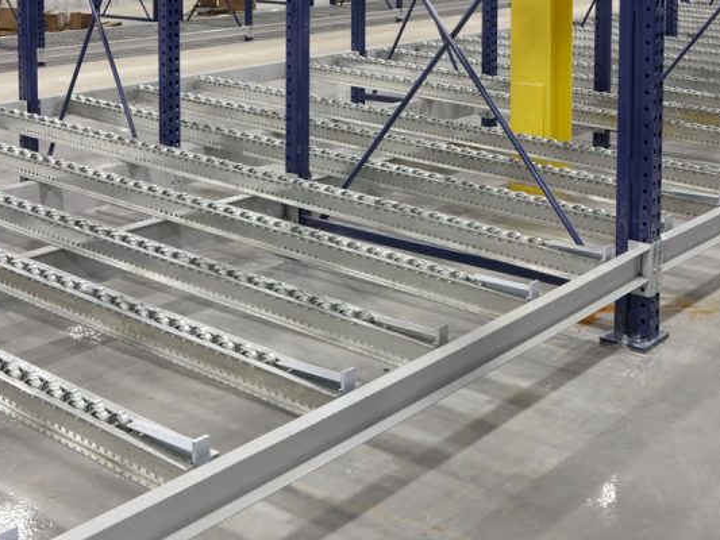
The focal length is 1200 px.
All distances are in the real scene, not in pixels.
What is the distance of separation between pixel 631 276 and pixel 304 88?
2121 mm

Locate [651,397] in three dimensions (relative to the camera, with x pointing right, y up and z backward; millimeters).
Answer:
(1127, -493, -4631)

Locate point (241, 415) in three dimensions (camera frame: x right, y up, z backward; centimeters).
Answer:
(-44, -54, -443)

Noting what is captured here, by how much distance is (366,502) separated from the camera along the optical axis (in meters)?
3.74

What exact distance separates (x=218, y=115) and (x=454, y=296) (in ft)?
10.7

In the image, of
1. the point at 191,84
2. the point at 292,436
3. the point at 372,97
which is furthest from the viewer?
the point at 372,97

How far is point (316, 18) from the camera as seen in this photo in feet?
55.0

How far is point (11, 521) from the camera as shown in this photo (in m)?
3.60

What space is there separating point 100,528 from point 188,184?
18.2 ft

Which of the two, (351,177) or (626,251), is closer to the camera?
(626,251)

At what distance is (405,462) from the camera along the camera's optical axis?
4033 millimetres

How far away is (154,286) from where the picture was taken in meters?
5.86

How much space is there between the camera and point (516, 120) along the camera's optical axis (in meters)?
7.53

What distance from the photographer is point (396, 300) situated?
576cm

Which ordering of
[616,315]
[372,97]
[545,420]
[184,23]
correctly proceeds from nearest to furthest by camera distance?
[545,420] → [616,315] → [372,97] → [184,23]

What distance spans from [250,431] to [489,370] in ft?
3.04

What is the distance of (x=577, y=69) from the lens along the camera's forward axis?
10876 millimetres

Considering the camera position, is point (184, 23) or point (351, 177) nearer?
point (351, 177)

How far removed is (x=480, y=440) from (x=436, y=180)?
84.6 inches

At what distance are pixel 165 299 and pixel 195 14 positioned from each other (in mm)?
14290

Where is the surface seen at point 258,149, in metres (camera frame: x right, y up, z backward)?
(-0.56, 0.67, -6.59)

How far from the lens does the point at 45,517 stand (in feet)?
11.9

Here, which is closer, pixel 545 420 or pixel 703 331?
pixel 545 420
